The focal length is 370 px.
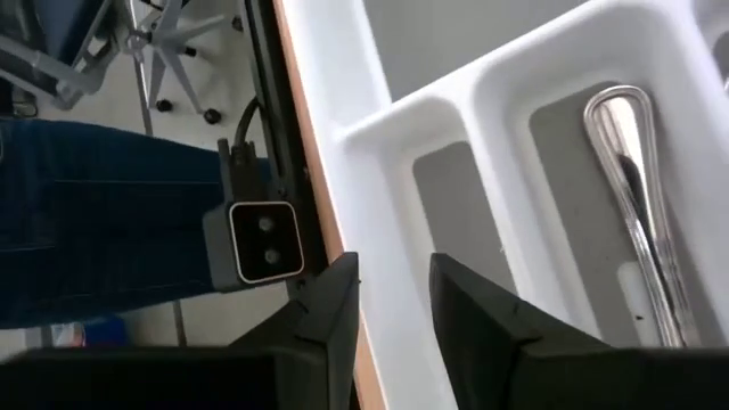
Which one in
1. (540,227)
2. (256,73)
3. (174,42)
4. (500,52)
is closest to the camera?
(500,52)

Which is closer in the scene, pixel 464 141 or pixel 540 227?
pixel 540 227

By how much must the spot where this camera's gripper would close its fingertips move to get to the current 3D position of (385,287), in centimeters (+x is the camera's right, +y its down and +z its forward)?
(-0.1, 1.6, 4.4)

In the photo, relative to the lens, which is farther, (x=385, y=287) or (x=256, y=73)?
(x=256, y=73)

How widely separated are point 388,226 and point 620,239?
0.09 meters

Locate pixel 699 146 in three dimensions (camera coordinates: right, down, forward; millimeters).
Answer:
(96, -16, 104)

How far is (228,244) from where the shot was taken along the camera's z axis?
0.18 meters

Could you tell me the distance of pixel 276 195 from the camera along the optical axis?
23.3 cm

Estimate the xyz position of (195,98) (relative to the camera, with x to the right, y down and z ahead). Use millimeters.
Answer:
(-762, -481, 1686)

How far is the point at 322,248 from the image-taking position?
0.23 m

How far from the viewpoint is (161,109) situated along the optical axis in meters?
1.92

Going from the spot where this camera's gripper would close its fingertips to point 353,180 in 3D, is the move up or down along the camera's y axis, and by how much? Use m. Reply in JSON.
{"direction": "up", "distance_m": 0.028}

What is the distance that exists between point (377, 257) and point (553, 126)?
87 millimetres

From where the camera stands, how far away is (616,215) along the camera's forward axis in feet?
0.44

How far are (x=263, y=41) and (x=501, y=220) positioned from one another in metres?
0.20

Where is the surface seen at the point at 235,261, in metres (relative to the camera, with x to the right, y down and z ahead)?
(-0.063, 0.028, 0.183)

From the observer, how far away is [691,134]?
10.6cm

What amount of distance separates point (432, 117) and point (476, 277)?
0.273 feet

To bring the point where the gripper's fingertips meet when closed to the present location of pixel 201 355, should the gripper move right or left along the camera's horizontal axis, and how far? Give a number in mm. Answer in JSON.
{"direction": "left", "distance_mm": 25}

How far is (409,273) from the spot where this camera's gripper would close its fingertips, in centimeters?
5.9

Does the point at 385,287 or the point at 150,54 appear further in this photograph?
the point at 150,54

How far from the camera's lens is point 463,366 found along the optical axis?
3.31 inches

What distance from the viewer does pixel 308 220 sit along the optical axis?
0.738 ft

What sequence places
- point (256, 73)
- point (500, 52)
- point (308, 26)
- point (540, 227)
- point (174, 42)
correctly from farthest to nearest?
point (174, 42) → point (256, 73) → point (308, 26) → point (540, 227) → point (500, 52)

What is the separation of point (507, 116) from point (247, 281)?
141mm

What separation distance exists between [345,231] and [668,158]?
0.379 feet

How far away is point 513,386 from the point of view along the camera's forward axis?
0.204ft
